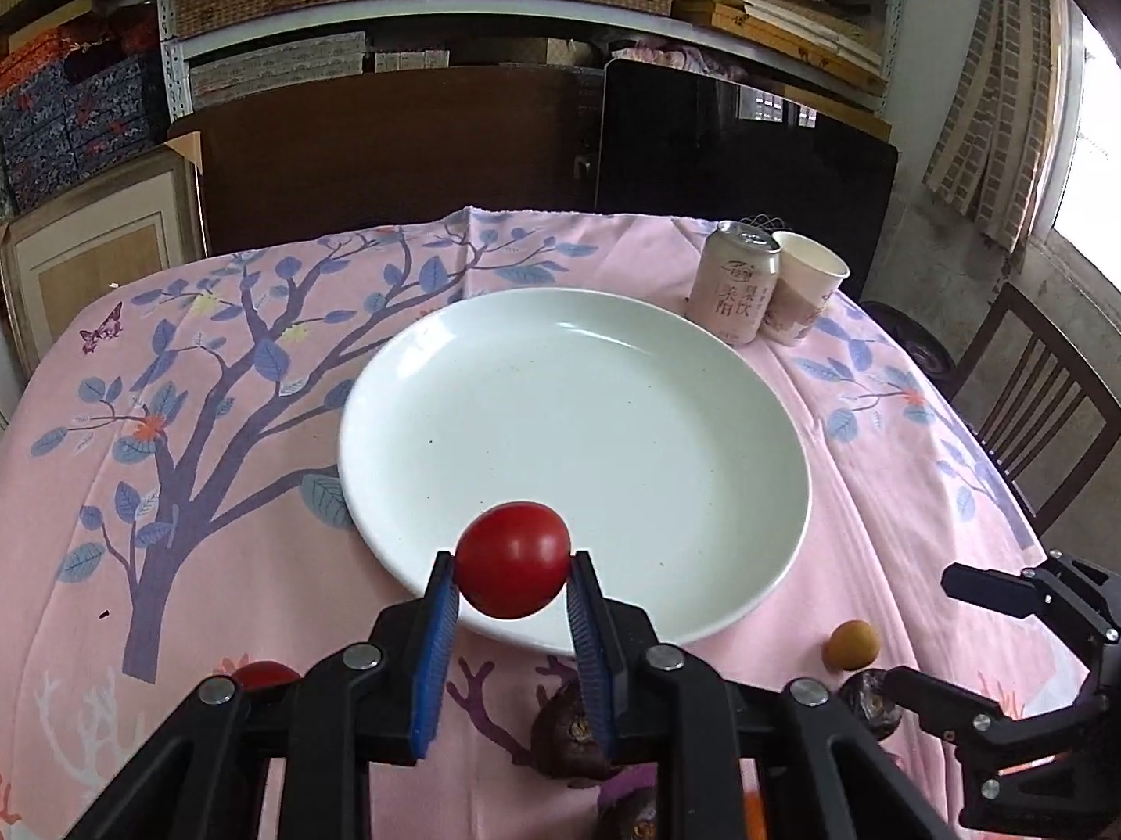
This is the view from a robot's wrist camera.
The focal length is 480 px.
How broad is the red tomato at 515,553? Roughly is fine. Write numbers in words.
one inch
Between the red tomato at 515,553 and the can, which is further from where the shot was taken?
the can
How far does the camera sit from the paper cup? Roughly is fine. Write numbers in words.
twelve inches
